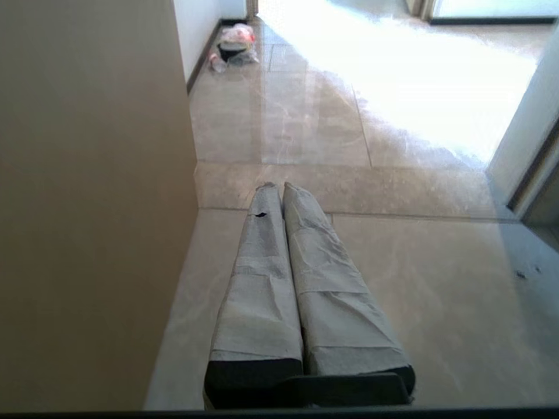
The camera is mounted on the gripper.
What's the camera depth reading for the spot at [406, 322]? Answer: 87 cm
Estimate, in the real 3D scene, the distance from the spot at [535, 293] to the spot at [242, 43]. Answer: 171 cm
Camera distance of the spot at [193, 150]? Answer: 116 cm
More than 300 cm between the camera and the spot at [526, 230]? (Y/N) Answer: N
What's the camera's distance to the spot at [533, 99]? Answer: 108 cm
Give me the range from the camera to the spot at [478, 344]. Answer: 84 cm
Where along the depth axis is the spot at [242, 43], counting from the camera? Answer: 201 cm
